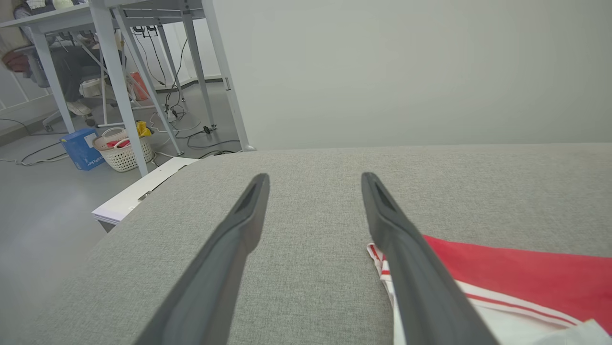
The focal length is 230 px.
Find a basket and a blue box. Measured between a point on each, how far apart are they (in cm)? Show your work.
Basket: pixel (120, 158), depth ≈ 123.6 cm
Blue box: pixel (86, 156), depth ≈ 132.9 cm
Gap across the image ≈ 29.2 cm
Depth gap = 132.9 - 123.6 = 9.3 cm
Straight-line distance = √(gap across the image² + depth gap²) = √(29.2² + 9.3²) = 30.6 cm
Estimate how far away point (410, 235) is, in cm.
7.2
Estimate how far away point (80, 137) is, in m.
1.285
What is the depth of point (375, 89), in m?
0.587
